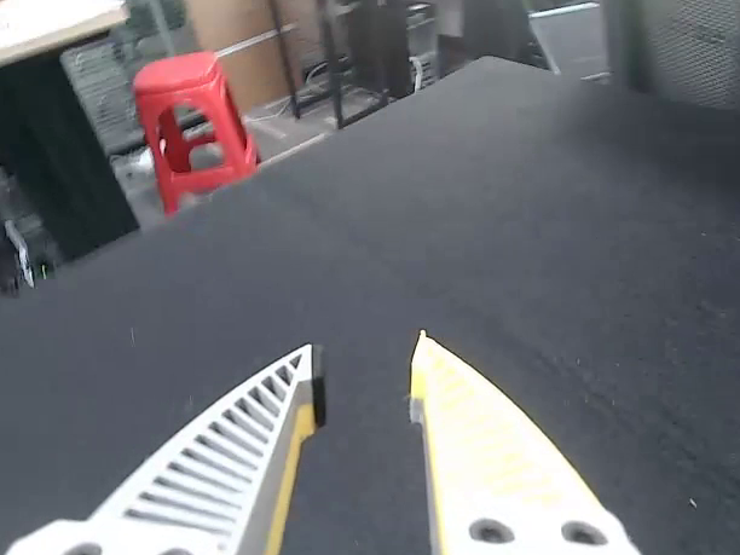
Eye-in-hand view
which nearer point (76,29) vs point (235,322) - point (235,322)
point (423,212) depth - 386 mm
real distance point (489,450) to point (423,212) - 302 mm
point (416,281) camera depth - 332 mm
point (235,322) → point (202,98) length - 1131 mm
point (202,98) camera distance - 1315 mm
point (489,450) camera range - 94 mm
